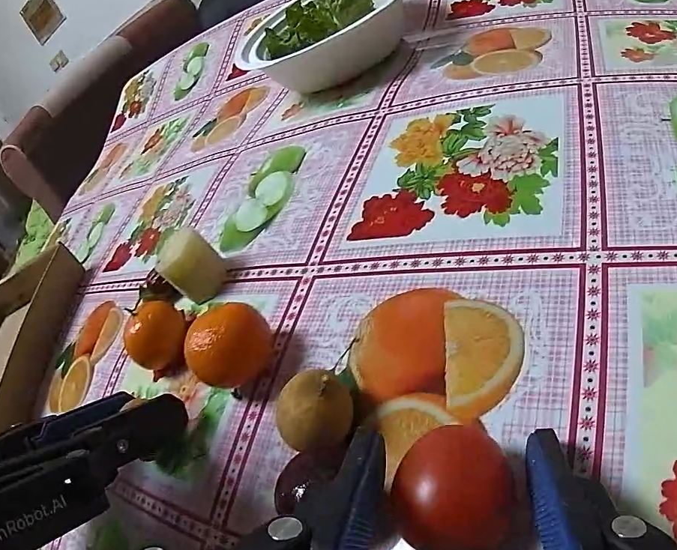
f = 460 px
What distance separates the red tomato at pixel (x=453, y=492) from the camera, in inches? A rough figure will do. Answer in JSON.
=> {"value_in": 4}
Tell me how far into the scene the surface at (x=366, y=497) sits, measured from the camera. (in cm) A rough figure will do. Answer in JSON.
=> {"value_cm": 10}
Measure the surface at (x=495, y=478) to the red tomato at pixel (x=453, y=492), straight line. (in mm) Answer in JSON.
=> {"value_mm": 12}
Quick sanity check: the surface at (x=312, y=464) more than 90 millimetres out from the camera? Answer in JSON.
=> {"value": true}
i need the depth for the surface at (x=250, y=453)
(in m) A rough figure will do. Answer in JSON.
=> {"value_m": 0.17}
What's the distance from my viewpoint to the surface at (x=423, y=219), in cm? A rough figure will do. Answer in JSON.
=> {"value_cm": 20}
